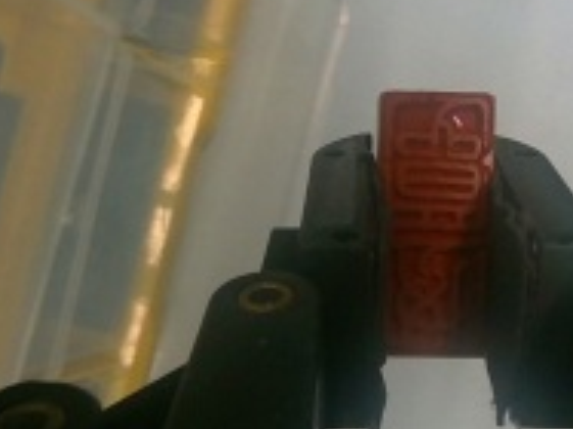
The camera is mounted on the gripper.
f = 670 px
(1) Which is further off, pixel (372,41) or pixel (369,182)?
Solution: Pixel (372,41)
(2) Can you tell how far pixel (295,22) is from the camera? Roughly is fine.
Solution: 11 centimeters
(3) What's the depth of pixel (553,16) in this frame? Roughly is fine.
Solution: 28 centimeters
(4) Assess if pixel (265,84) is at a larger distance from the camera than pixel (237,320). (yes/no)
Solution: Yes
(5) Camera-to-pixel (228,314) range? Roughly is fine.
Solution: 7 centimeters
